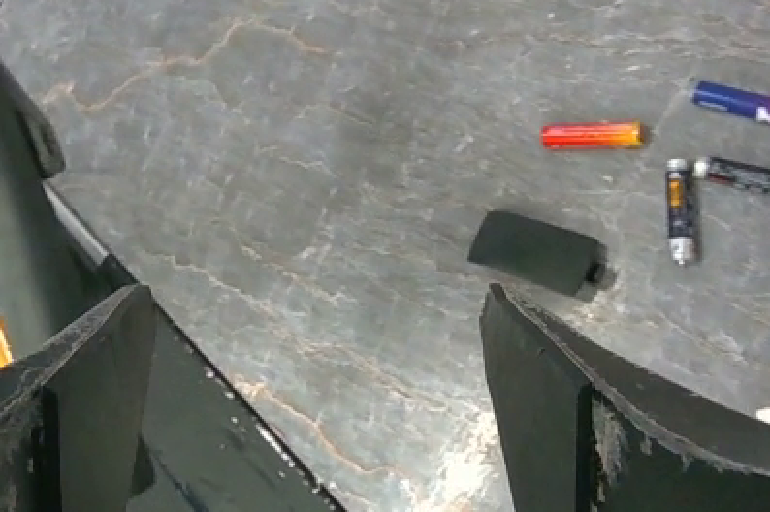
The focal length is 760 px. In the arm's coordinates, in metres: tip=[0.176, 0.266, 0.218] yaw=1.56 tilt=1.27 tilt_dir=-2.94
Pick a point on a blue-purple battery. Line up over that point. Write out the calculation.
Blue-purple battery: pixel (714, 96)
Going straight down, the gripper lands at: (596, 384)
Error right in the picture ≈ 0.065 m
Error up in the picture ≈ 0.110 m
Picture right, in the arm's axes = (cos(yaw), sin(yaw)) = (cos(1.56), sin(1.56)) = (0.011, 1.000)
Picture up, in the arm's axes = (-sin(yaw), cos(yaw)) = (-1.000, 0.011)
Move = error right * picture right + error up * picture up = 0.065 * (0.011, 1.000) + 0.110 * (-1.000, 0.011) = (-0.109, 0.066) m
New position = tip + move = (0.176, 0.266) + (-0.109, 0.066) = (0.067, 0.332) m
Distance to move = sqrt((-0.109)^2 + 0.066^2) = 0.127 m
Lined up to begin with (within 0.02 m)? 0.127 >= 0.02, so no
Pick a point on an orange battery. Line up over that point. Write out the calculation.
Orange battery: pixel (608, 134)
Going straight down, the gripper lands at: (596, 384)
Error right in the picture ≈ 0.021 m
Error up in the picture ≈ 0.103 m
Picture right, in the arm's axes = (cos(yaw), sin(yaw)) = (cos(1.56), sin(1.56)) = (0.011, 1.000)
Picture up, in the arm's axes = (-sin(yaw), cos(yaw)) = (-1.000, 0.011)
Move = error right * picture right + error up * picture up = 0.021 * (0.011, 1.000) + 0.103 * (-1.000, 0.011) = (-0.103, 0.022) m
New position = tip + move = (0.176, 0.266) + (-0.103, 0.022) = (0.073, 0.288) m
Distance to move = sqrt((-0.103)^2 + 0.022^2) = 0.105 m
Lined up to begin with (within 0.02 m)? 0.105 >= 0.02, so no
